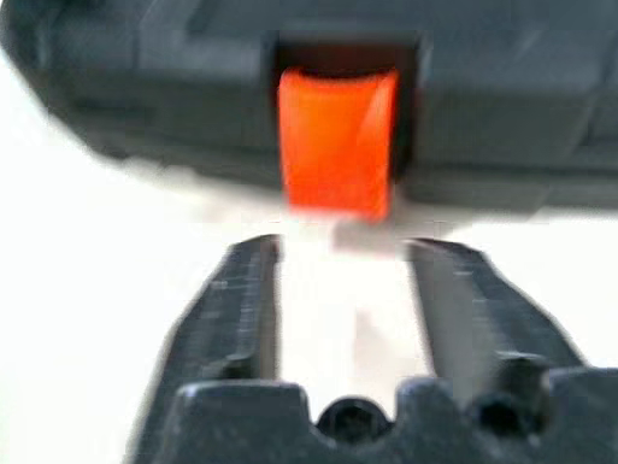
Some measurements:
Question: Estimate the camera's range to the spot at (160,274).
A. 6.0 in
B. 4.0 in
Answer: A. 6.0 in

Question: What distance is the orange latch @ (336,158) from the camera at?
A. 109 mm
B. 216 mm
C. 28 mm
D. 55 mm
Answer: A. 109 mm

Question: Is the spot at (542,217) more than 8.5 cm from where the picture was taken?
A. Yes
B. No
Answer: A. Yes

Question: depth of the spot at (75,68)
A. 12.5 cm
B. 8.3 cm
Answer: A. 12.5 cm

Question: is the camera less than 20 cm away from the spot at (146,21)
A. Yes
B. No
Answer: A. Yes

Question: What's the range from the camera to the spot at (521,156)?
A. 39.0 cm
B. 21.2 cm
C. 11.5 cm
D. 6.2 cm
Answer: C. 11.5 cm

